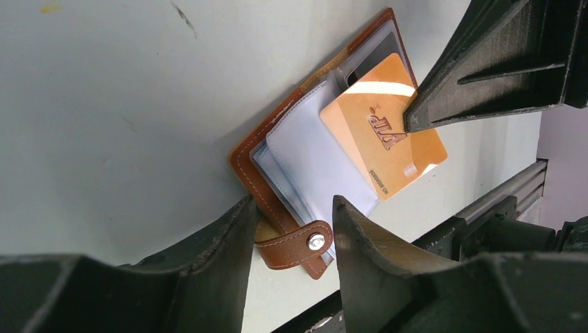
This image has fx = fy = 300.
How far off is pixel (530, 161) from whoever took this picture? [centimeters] 50.2 cm
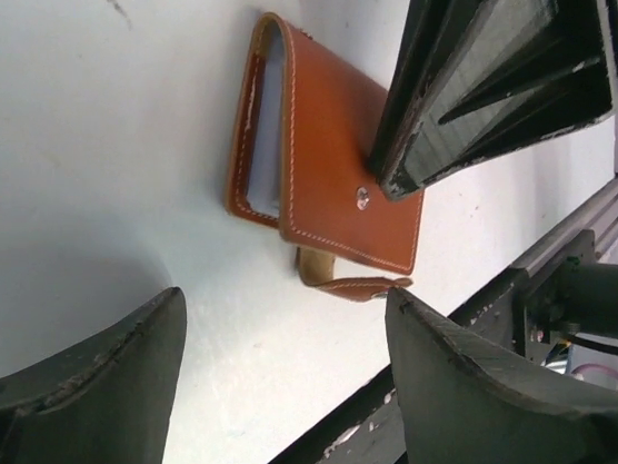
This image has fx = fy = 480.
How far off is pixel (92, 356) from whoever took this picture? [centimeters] 8.9 cm
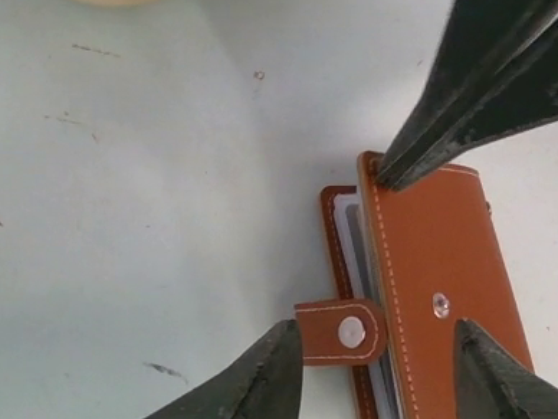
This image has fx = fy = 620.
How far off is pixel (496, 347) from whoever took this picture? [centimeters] 11.5 cm
